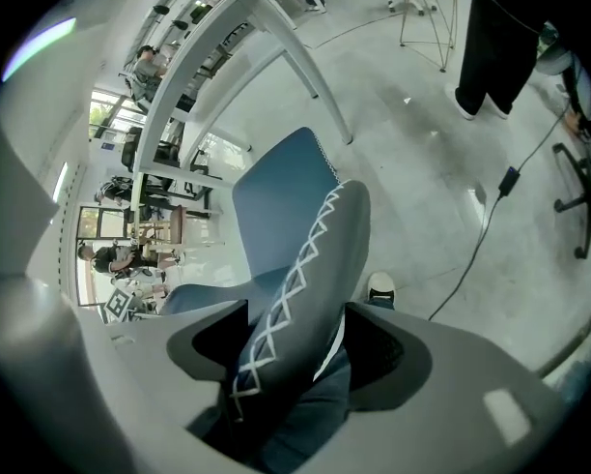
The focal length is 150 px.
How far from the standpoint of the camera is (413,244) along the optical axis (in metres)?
0.562

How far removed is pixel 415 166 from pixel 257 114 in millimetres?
1349

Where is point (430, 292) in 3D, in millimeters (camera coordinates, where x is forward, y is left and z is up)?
(517, -632, -265)

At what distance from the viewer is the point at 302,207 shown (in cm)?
36.8

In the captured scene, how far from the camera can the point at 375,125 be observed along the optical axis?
616 millimetres

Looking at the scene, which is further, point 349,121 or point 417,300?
point 349,121

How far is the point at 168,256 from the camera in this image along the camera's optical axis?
214.7 cm

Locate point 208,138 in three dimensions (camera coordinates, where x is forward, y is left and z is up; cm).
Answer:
(163.7, 122.3, 135.9)

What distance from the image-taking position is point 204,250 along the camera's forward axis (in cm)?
163.5

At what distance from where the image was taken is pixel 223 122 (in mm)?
1428

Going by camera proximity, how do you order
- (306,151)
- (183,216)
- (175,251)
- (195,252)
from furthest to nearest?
(175,251), (195,252), (183,216), (306,151)

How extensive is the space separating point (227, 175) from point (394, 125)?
1.415 metres

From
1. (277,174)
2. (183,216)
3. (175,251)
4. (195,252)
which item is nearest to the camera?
(277,174)

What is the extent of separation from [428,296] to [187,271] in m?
2.873

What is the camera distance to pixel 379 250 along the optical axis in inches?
25.47

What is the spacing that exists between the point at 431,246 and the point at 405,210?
0.675 feet

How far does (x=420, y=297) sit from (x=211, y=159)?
7.522ft

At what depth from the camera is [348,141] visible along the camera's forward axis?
2.249ft

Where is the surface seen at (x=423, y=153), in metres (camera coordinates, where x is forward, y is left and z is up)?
(0.508, -0.616, 0.403)

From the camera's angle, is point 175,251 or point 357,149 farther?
point 175,251

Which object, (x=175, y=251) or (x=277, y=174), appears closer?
(x=277, y=174)

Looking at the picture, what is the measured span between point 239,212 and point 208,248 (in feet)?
4.449

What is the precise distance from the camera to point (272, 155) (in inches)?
16.59
